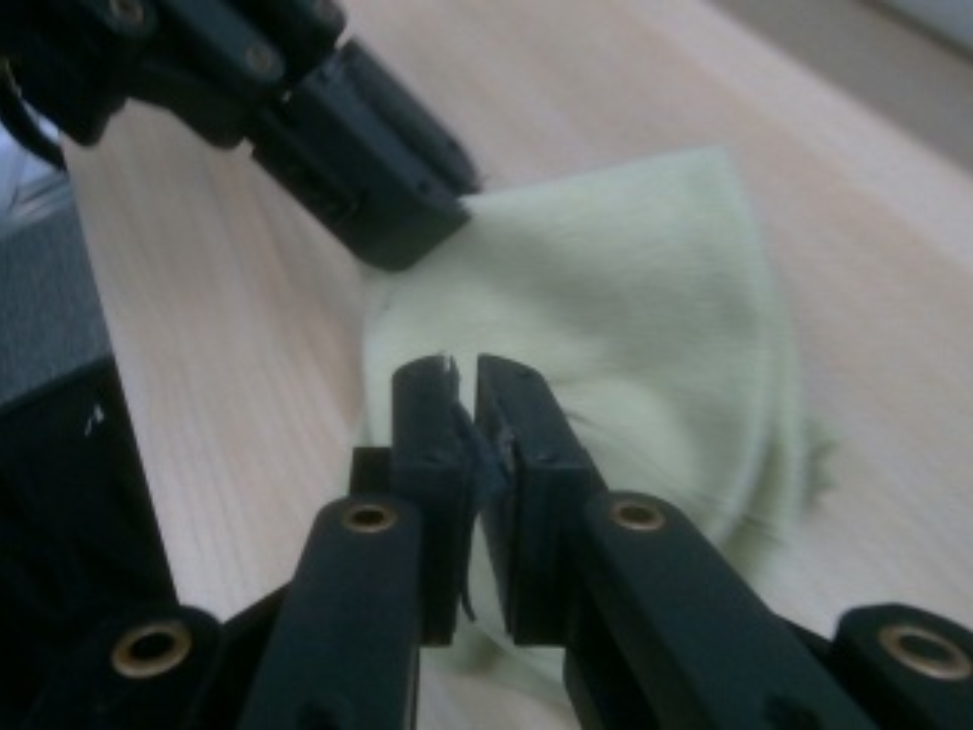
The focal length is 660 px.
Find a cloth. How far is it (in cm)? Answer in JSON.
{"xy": [591, 296], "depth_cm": 12.4}
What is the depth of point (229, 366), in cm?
17.3
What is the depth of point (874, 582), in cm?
12.2
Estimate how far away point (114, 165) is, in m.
0.221
